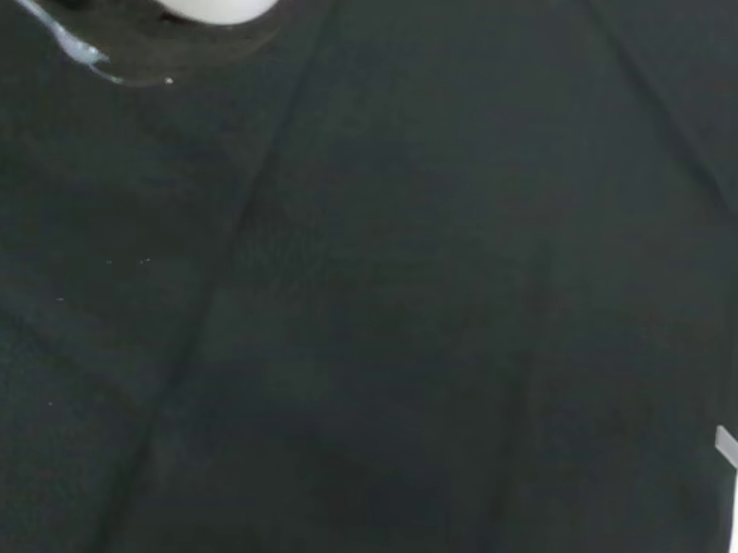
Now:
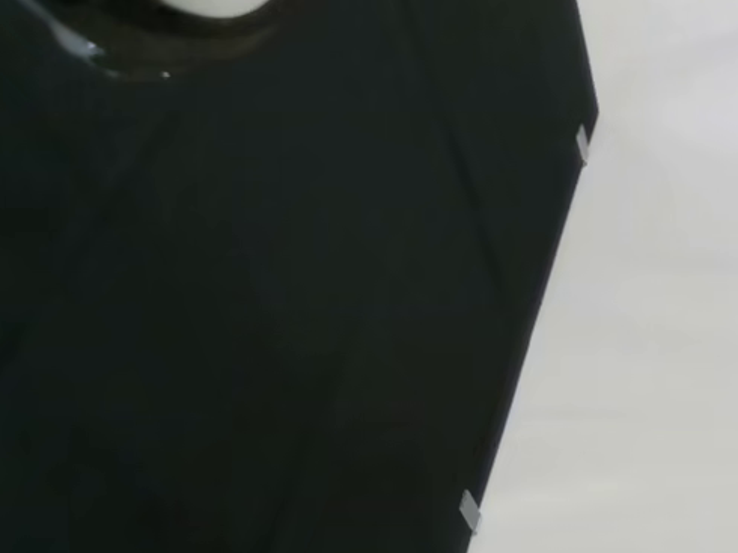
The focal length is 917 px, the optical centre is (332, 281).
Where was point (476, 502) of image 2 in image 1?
[735, 438]
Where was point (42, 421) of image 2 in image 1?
[233, 417]
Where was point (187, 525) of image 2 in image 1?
[404, 500]
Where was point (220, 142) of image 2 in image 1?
[355, 111]
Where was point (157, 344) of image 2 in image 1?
[332, 325]
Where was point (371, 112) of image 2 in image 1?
[515, 45]
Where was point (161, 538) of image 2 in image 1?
[380, 517]
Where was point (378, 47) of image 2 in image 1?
out of view
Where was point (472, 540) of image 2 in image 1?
out of view
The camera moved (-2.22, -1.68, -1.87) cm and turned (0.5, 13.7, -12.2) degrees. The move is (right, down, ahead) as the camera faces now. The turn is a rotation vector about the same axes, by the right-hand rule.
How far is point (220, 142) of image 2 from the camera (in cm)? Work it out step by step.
In image 1: (355, 111)
Lens distortion: small
With the camera's turn undone = (355, 111) rotated by (-0.5, -13.7, 12.2) degrees = (170, 101)
Parallax in x = 170 - 220 = -50 px
Pixels from centre = 170 - 332 = -162 px
Depth = (focal length · move right - pixels from centre · move ahead) / parallax = (917 · (-2.22) - (-162) · (-1.87)) / (-50) = (-2035.74 - 302.94) / (-50) = -2338.68 / (-50) = 46.8 cm
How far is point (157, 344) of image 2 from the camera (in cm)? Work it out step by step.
In image 1: (332, 325)
Lens distortion: small
With the camera's turn undone = (332, 325) rotated by (-0.5, -13.7, 12.2) degrees = (99, 310)
Parallax in x = 99 - 157 = -58 px
Pixels from centre = 99 - 332 = -233 px
Depth = (focal length · move right - pixels from centre · move ahead) / parallax = (917 · (-2.22) - (-233) · (-1.87)) / (-58) = (-2035.74 - 435.71) / (-58) = -2471.45 / (-58) = 42.6 cm
